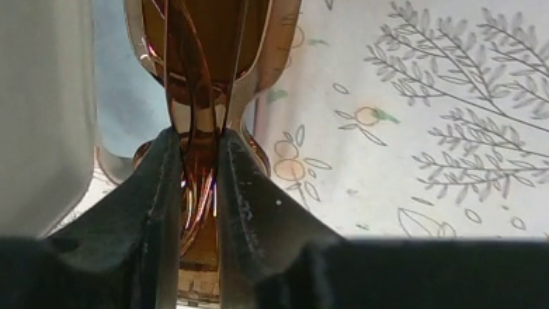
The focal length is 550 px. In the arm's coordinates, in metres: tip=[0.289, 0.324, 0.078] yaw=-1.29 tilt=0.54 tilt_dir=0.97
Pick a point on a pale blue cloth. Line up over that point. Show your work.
Pale blue cloth: at (134, 117)
Spot straight below the gripper: (197, 144)
Offset right in the picture: about -0.050 m
Offset up in the picture: about -0.032 m, ignoring height (the point only appears above the landing spot because of the viewpoint)
Picture right, in the arm's axes = (cos(yaw), sin(yaw)) = (cos(-1.29), sin(-1.29)) = (0.277, -0.961)
Picture up, in the arm's axes = (-sin(yaw), cos(yaw)) = (0.961, 0.277)
Move = offset right * picture right + offset up * picture up = -0.050 * (0.277, -0.961) + (-0.032) * (0.961, 0.277) = (-0.045, 0.039) m
Target = tip + move = (0.289, 0.324) + (-0.045, 0.039) = (0.244, 0.363) m
Distance to move = sqrt((-0.045)^2 + 0.039^2) = 0.060 m
Lined up before the move (within 0.02 m)? 0.060 >= 0.02, so no
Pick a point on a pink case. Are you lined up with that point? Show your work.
Pink case: at (34, 201)
Spot straight below the gripper: (197, 144)
Offset right in the picture: about -0.072 m
Offset up in the picture: about -0.051 m
Picture right, in the arm's axes = (cos(yaw), sin(yaw)) = (cos(-1.29), sin(-1.29)) = (0.277, -0.961)
Picture up, in the arm's axes = (-sin(yaw), cos(yaw)) = (0.961, 0.277)
Move = offset right * picture right + offset up * picture up = -0.072 * (0.277, -0.961) + (-0.051) * (0.961, 0.277) = (-0.069, 0.055) m
Target = tip + move = (0.289, 0.324) + (-0.069, 0.055) = (0.220, 0.379) m
Distance to move = sqrt((-0.069)^2 + 0.055^2) = 0.088 m
Lined up (within 0.02 m)? 0.088 >= 0.02, so no
